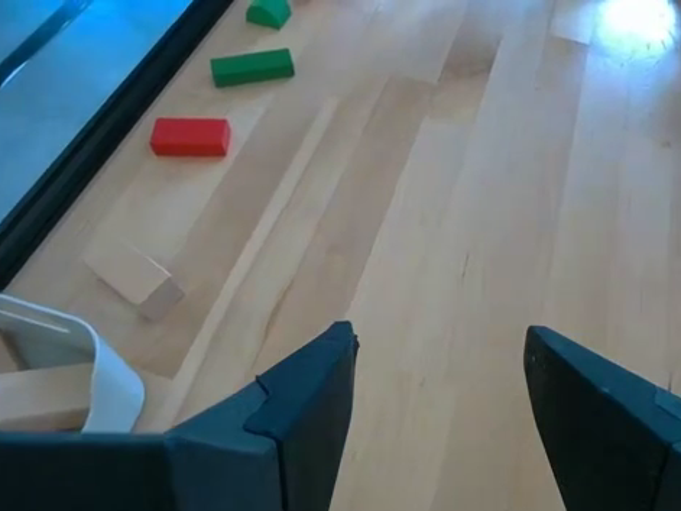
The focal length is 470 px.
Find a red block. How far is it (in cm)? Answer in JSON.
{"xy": [187, 136], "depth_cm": 39.7}
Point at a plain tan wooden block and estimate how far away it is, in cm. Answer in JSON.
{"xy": [123, 267], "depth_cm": 32.1}
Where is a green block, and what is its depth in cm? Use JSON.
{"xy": [265, 65], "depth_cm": 44.6}
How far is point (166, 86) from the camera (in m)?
0.442
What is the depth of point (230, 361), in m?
0.324
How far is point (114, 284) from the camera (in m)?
0.315
